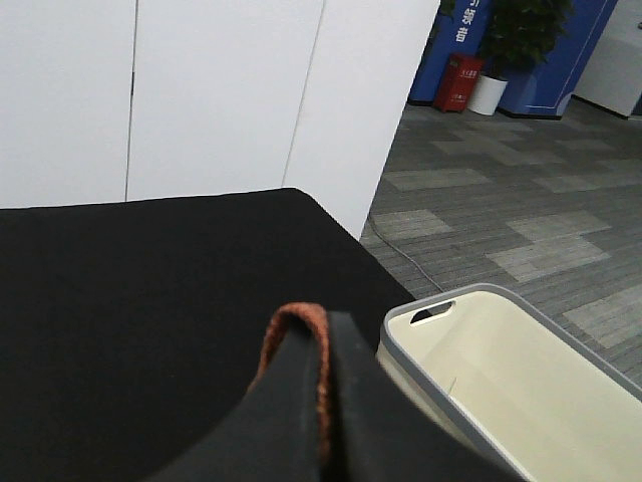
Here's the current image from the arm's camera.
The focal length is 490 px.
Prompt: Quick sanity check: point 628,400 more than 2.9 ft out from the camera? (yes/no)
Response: no

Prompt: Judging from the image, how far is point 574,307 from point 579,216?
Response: 4.2 ft

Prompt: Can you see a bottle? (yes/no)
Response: no

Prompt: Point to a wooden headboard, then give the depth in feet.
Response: no wooden headboard in view

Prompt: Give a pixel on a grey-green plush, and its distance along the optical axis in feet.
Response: not found

